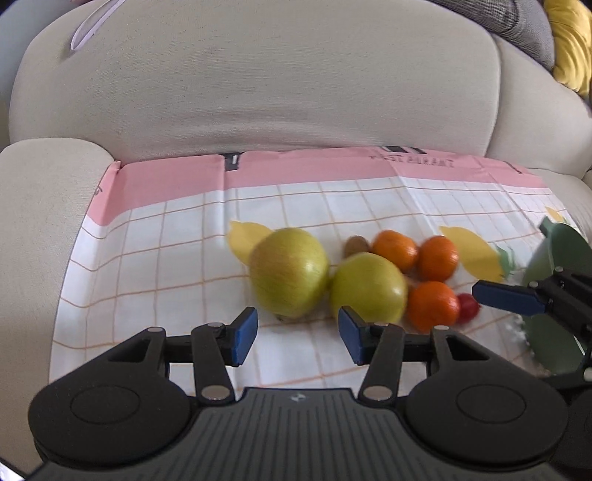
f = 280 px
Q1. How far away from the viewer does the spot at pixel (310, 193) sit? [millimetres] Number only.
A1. 323

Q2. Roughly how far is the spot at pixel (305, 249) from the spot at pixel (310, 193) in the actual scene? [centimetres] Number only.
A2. 13.5

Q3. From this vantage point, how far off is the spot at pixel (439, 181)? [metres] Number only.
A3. 0.370

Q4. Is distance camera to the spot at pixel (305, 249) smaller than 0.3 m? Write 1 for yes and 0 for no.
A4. 1

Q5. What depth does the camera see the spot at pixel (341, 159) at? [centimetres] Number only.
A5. 37.6

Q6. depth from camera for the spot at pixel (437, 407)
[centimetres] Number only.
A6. 5.1

